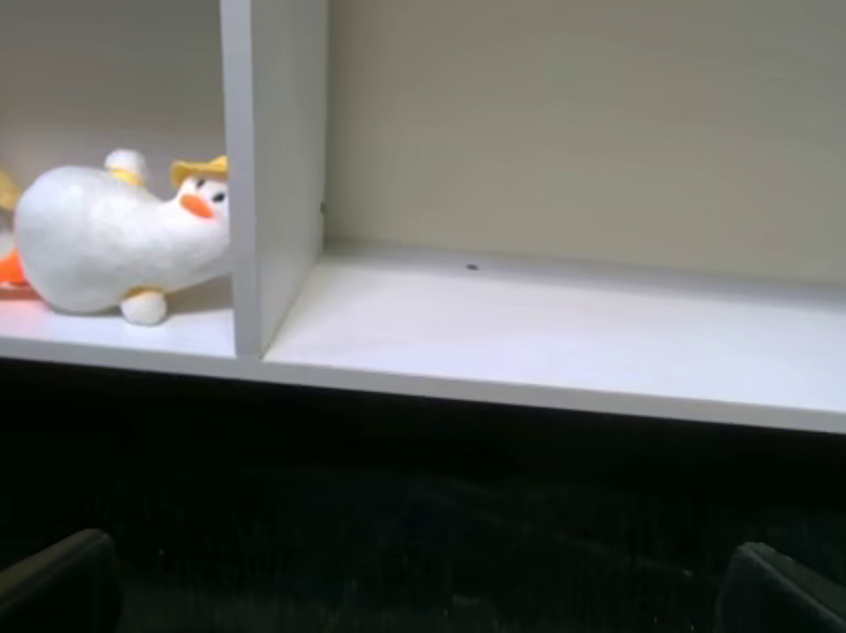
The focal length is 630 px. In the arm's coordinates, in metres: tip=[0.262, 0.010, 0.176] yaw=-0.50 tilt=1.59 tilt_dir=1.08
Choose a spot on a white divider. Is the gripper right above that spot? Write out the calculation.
White divider: pixel (271, 174)
Going straight down, the gripper lands: below the picture
Offset right in the picture ~ -0.079 m
Offset up in the picture ~ 0.236 m
Picture right, in the arm's axes = (cos(yaw), sin(yaw)) = (cos(-0.50), sin(-0.50)) = (0.878, -0.479)
Picture up, in the arm's axes = (-sin(yaw), cos(yaw)) = (0.479, 0.878)
Move = offset right * picture right + offset up * picture up = -0.079 * (0.878, -0.479) + 0.236 * (0.479, 0.878) = (0.044, 0.245) m
New position = tip + move = (0.262, 0.010) + (0.044, 0.245) = (0.306, 0.255) m
Length of the move = sqrt(0.044**2 + 0.245**2) = 0.249 m
Lined up (within 0.02 m)? 0.249 >= 0.02, so no
